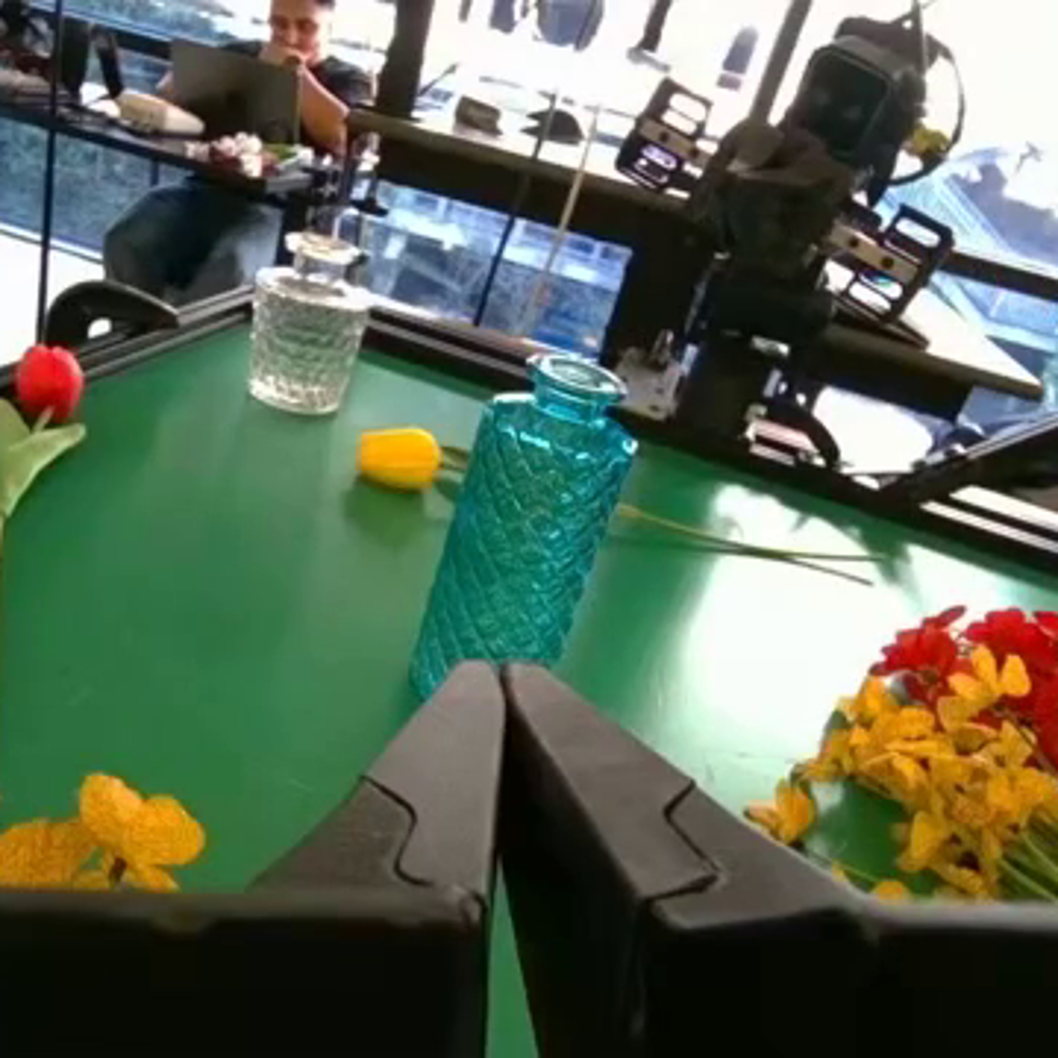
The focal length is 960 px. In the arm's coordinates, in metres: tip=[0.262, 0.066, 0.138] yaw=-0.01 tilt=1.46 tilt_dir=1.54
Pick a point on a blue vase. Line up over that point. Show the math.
Blue vase: pixel (551, 456)
Going straight down, the gripper lands: below the picture
Error right in the picture ≈ 0.053 m
Error up in the picture ≈ 0.217 m
Picture right, in the arm's axes = (cos(yaw), sin(yaw)) = (cos(-0.01), sin(-0.01)) = (1.000, -0.010)
Picture up, in the arm's axes = (-sin(yaw), cos(yaw)) = (0.010, 1.000)
Move = error right · picture right + error up · picture up = 0.053 · (1.000, -0.010) + 0.217 · (0.010, 1.000) = (0.055, 0.216) m
New position = tip + move = (0.262, 0.066) + (0.055, 0.216) = (0.317, 0.282) m
Length of the move = √(0.055² + 0.216²) = 0.223 m
Lined up to begin with (within 0.02 m)? 0.223 ≥ 0.02, so no
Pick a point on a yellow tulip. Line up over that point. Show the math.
Yellow tulip: pixel (401, 454)
Going straight down, the gripper lands: below the picture
Error right in the picture ≈ 0.021 m
Error up in the picture ≈ 0.421 m
Picture right, in the arm's axes = (cos(yaw), sin(yaw)) = (cos(-0.01), sin(-0.01)) = (1.000, -0.010)
Picture up, in the arm's axes = (-sin(yaw), cos(yaw)) = (0.010, 1.000)
Move = error right · picture right + error up · picture up = 0.021 · (1.000, -0.010) + 0.421 · (0.010, 1.000) = (0.025, 0.421) m
New position = tip + move = (0.262, 0.066) + (0.025, 0.421) = (0.287, 0.487) m
Length of the move = √(0.025² + 0.421²) = 0.422 m
Lined up to begin with (within 0.02 m)? 0.422 ≥ 0.02, so no
